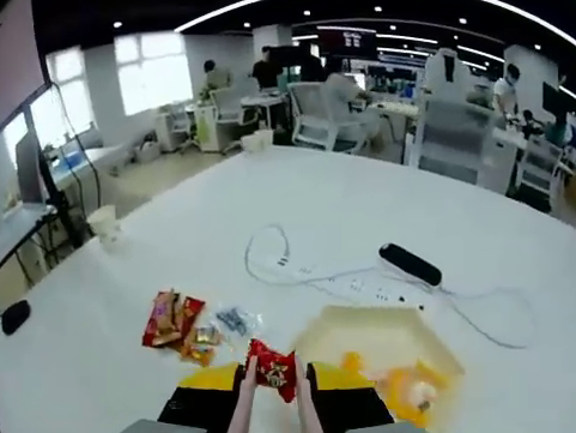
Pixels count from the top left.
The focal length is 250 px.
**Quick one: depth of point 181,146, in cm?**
413.1 cm.

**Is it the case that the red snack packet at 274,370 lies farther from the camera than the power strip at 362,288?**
No.

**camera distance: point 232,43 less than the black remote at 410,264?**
No.

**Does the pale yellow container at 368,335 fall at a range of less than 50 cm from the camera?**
Yes.

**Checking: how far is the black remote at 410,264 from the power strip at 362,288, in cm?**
9.4 cm.

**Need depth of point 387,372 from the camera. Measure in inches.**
8.7 in.

